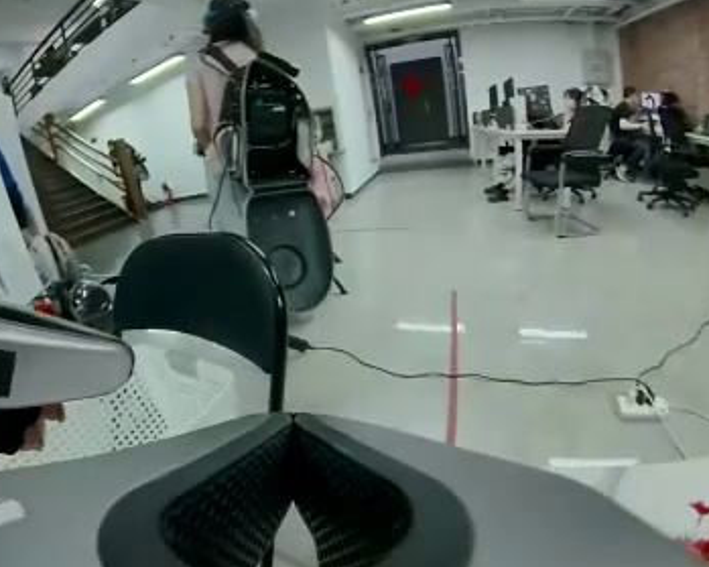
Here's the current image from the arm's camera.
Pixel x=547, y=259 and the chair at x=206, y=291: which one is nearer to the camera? chair at x=206, y=291
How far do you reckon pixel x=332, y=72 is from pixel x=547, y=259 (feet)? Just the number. 11
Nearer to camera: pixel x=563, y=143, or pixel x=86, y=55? pixel x=563, y=143
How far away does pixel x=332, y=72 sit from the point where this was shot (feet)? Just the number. 11
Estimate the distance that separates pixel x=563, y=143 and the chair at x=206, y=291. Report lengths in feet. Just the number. 10
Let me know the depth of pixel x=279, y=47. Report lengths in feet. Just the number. 11
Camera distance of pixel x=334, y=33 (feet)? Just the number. 11
